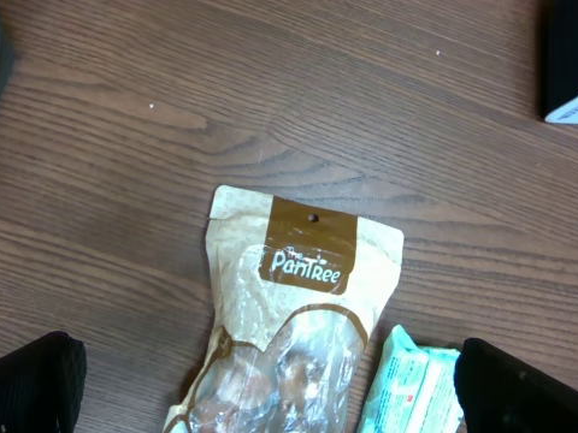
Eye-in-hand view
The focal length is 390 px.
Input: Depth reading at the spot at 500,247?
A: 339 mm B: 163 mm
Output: A
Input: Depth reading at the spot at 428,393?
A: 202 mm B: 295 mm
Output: B
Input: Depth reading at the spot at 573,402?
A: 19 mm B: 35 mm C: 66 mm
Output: C
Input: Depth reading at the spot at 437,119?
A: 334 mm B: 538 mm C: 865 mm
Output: A
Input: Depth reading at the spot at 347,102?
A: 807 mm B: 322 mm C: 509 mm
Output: B
